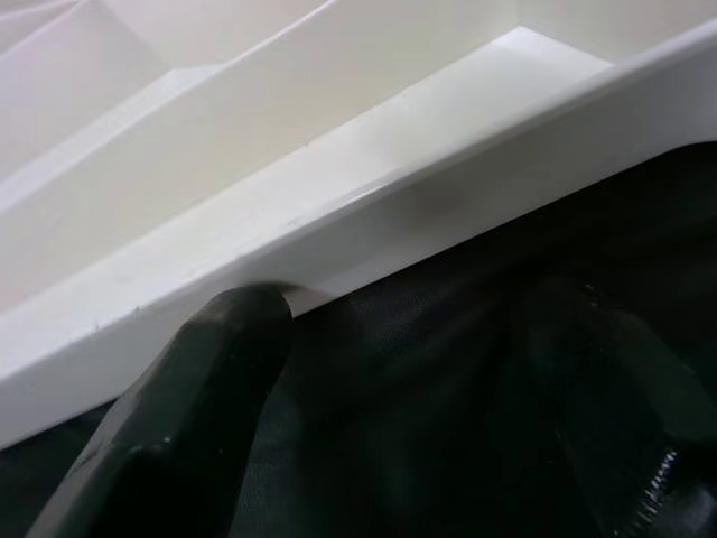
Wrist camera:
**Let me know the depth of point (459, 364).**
approx. 9.7 cm

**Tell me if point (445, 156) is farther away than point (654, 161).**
no

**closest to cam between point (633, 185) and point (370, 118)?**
point (633, 185)

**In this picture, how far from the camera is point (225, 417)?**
approx. 6.4 cm

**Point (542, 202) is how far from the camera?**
approx. 9.7 cm

